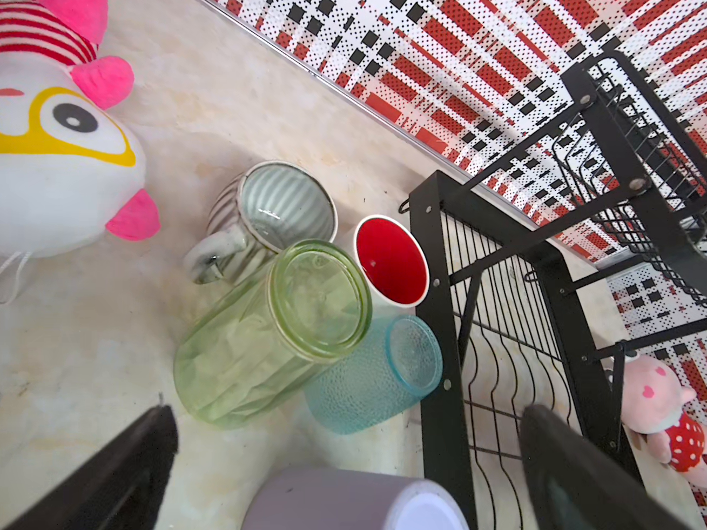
to reach the teal tumbler at (391, 370) do the jaws go right? (yes/no) -> Yes
what is distance of the teal tumbler at (391, 370) to the camera -> Roughly 9.7 inches
